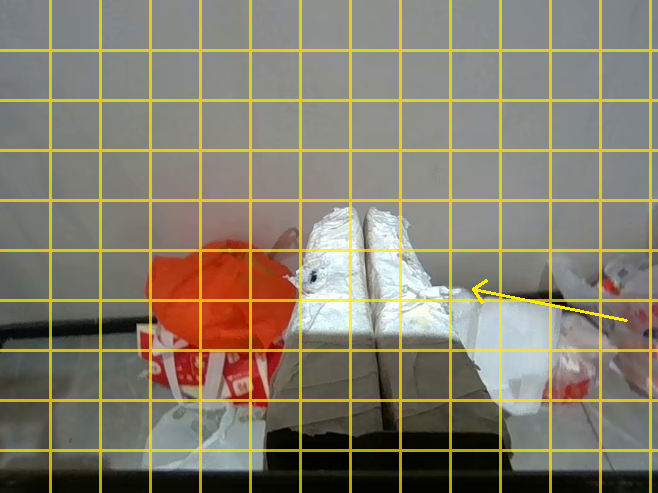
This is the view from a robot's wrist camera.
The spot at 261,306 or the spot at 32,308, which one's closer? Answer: The spot at 261,306.
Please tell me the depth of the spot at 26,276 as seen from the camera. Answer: 86 centimetres.
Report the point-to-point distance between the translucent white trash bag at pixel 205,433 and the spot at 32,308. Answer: 56 centimetres.
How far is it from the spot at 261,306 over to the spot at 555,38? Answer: 56 centimetres.
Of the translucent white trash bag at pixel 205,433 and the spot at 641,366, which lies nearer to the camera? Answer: The translucent white trash bag at pixel 205,433.
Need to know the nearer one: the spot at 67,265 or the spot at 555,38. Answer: The spot at 555,38.
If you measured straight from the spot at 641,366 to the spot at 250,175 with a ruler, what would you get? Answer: 79 centimetres.
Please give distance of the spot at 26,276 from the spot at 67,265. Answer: 9 centimetres.
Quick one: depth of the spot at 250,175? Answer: 72 centimetres.
